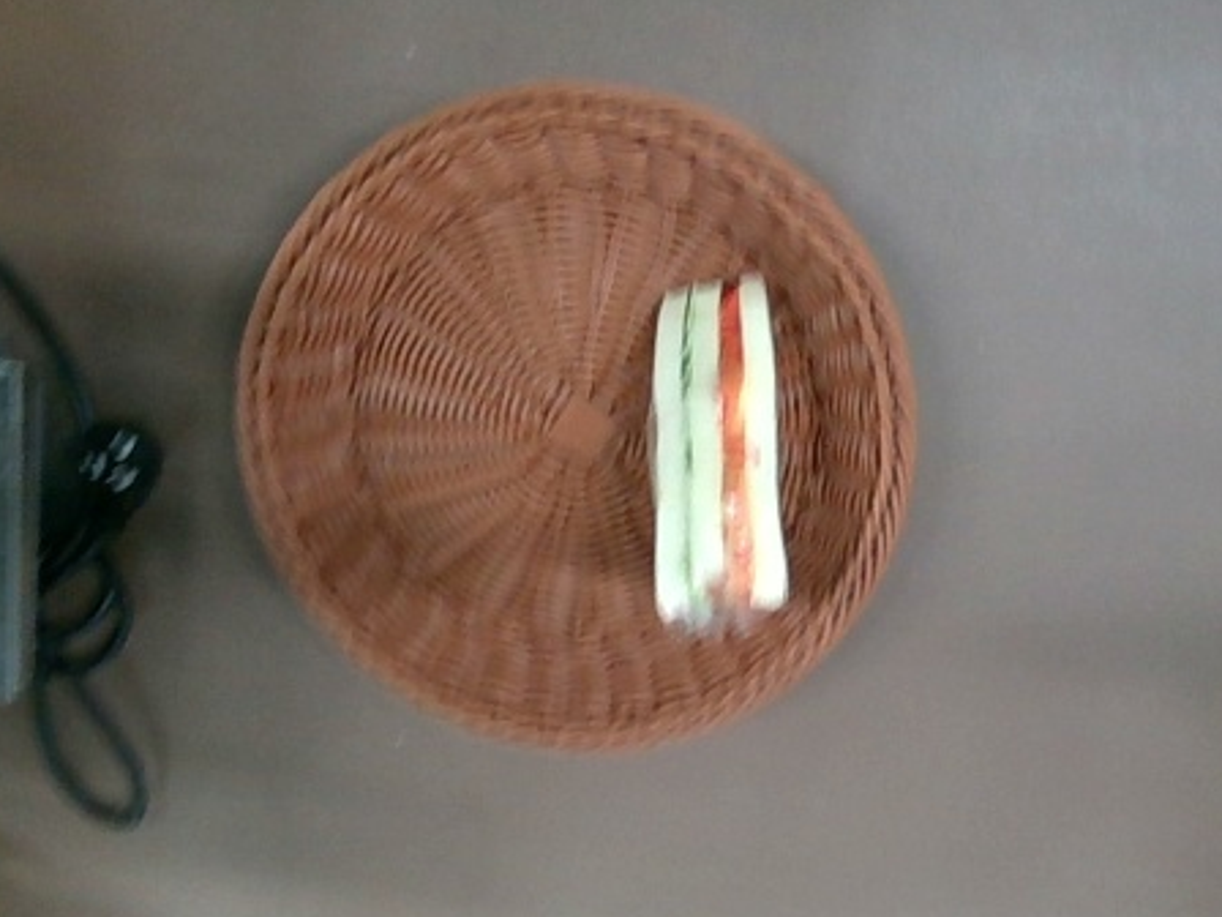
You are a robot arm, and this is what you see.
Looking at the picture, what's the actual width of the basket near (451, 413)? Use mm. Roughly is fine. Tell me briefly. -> roughly 289 mm
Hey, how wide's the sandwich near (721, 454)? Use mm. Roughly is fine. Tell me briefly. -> Something like 49 mm.
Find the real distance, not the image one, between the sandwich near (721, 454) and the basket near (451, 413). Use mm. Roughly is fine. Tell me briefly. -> Around 145 mm.
